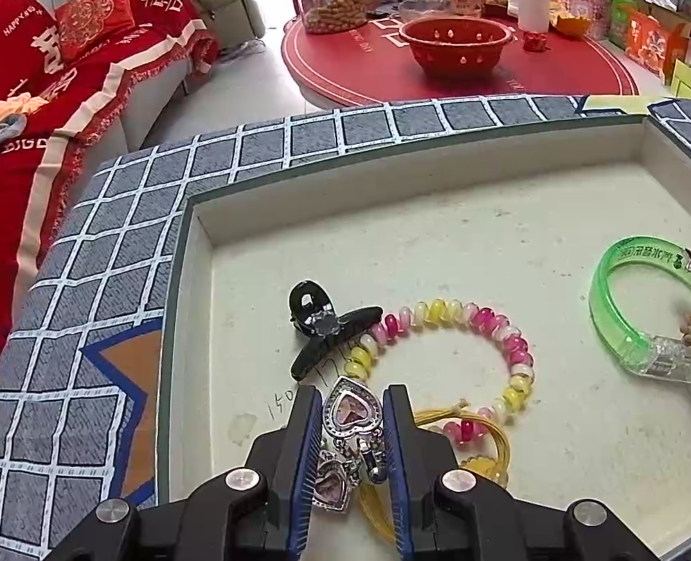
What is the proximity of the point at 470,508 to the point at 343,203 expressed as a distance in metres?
0.18

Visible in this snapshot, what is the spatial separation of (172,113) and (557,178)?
6.332 ft

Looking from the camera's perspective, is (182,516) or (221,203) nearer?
(182,516)

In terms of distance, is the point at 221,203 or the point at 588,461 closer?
the point at 588,461

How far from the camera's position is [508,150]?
220 millimetres

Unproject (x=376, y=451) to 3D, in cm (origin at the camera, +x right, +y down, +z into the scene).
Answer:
(0.9, 4.9, 11.5)

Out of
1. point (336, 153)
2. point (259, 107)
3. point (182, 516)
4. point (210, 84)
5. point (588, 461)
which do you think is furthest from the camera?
point (210, 84)

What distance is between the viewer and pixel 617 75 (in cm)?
59.0

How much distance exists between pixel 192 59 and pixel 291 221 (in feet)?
6.60

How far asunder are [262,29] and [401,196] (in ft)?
7.59

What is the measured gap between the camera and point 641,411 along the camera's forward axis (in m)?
0.13

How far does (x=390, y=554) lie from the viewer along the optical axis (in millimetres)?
119

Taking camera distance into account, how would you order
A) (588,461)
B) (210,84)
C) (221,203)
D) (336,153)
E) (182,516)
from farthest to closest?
(210,84), (336,153), (221,203), (588,461), (182,516)

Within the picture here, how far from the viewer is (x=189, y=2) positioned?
5.310ft

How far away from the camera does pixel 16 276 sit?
640mm

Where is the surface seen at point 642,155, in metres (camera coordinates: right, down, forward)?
(0.196, -0.085, 0.226)

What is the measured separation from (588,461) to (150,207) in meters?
0.30

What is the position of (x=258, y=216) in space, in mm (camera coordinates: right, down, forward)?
(-46, -34, 224)

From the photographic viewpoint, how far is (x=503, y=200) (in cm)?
22.1

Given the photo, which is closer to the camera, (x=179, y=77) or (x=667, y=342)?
(x=667, y=342)

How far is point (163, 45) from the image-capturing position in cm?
137.7

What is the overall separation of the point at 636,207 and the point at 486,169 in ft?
0.31

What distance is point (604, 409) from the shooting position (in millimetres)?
136
